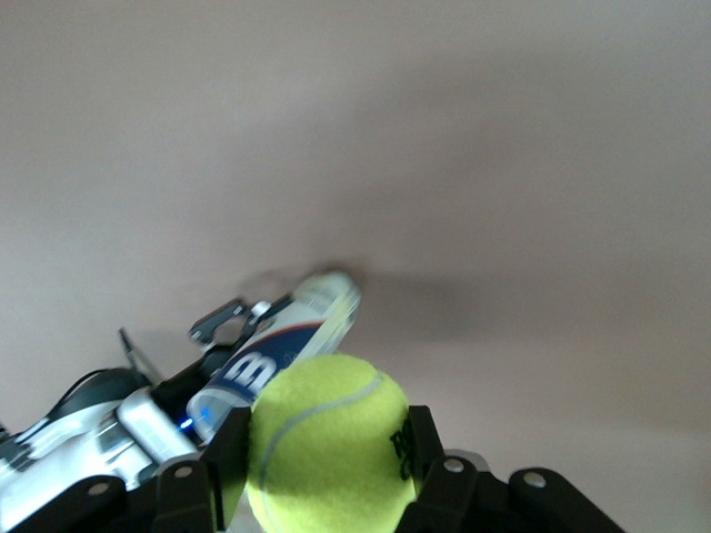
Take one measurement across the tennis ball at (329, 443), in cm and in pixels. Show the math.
Physical size ≈ 4.8 cm
Edge pixels: (250, 443), (392, 443)
Size in pixels = 392 − 250 = 142 px
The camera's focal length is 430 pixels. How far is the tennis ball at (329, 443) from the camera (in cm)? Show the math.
Distance from the camera = focal length × physical size ÷ size in pixels = 430 × 4.8 ÷ 142 = 14.5 cm
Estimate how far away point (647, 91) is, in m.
0.310
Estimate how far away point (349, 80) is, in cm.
39.0
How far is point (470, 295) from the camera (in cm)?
44.5
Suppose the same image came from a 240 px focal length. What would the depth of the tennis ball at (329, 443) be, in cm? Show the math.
Distance from the camera = focal length × physical size ÷ size in pixels = 240 × 4.8 ÷ 142 = 8.1 cm
